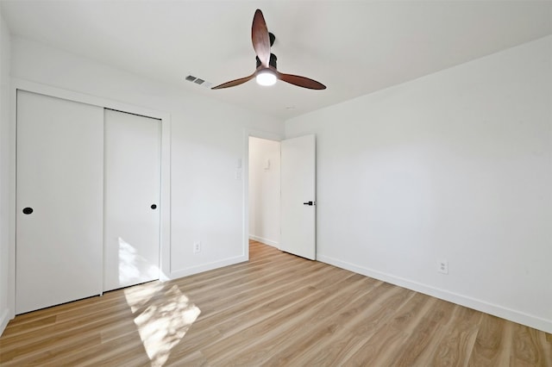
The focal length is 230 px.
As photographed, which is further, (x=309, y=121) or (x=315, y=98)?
(x=309, y=121)

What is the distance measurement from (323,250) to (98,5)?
3.74 m

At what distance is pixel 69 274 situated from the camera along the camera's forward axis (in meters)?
2.29

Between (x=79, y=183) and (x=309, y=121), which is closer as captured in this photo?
(x=79, y=183)

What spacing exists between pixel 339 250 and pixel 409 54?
2618mm

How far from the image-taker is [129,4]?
166 centimetres

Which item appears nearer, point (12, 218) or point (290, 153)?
point (12, 218)

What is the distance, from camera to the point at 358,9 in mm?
1685

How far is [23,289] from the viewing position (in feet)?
6.80

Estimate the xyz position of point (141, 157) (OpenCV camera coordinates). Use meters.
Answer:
(-1.63, -0.32, 2.78)

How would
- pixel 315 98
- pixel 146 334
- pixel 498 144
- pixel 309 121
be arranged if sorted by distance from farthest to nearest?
pixel 309 121, pixel 315 98, pixel 498 144, pixel 146 334

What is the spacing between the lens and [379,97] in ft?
9.98

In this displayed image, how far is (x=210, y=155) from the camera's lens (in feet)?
10.8

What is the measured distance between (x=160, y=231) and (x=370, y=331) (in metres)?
2.52

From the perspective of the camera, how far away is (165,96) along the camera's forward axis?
9.53 ft

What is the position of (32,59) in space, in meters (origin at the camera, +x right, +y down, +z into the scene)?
(-2.23, -1.14, 2.10)

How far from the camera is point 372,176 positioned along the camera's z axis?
313 centimetres

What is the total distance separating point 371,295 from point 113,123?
3.49m

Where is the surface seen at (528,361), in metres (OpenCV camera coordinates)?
(1.77, 1.25, 1.61)

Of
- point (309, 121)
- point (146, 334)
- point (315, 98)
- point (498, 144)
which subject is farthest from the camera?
point (309, 121)

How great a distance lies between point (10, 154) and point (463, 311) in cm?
442

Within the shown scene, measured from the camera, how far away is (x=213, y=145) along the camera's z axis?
3.34 meters

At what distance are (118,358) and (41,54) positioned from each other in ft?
8.89
